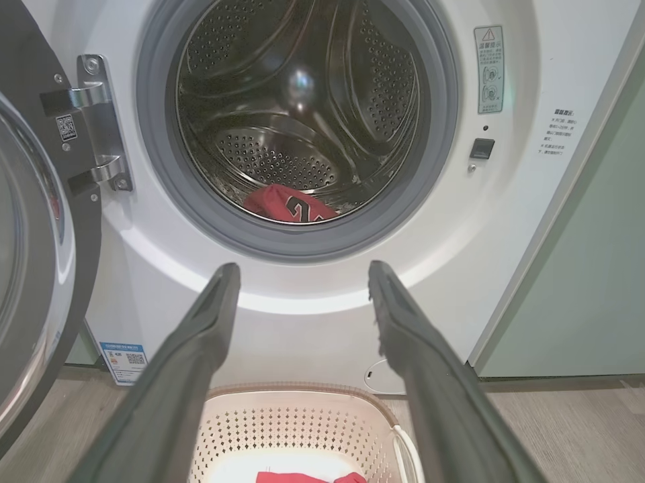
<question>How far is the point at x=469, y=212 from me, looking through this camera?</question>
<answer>408 mm</answer>
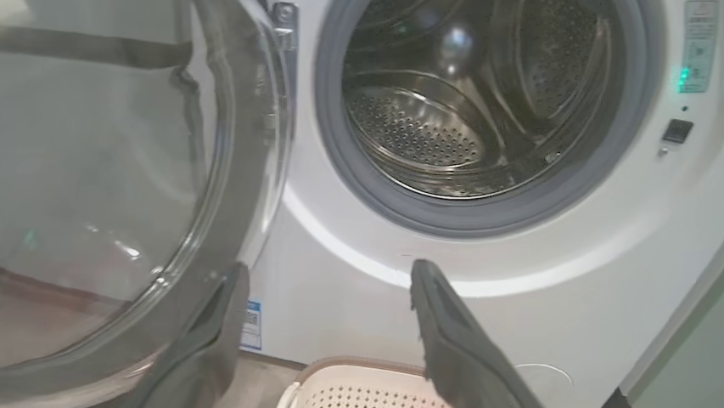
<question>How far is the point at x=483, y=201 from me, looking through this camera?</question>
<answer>523 mm</answer>
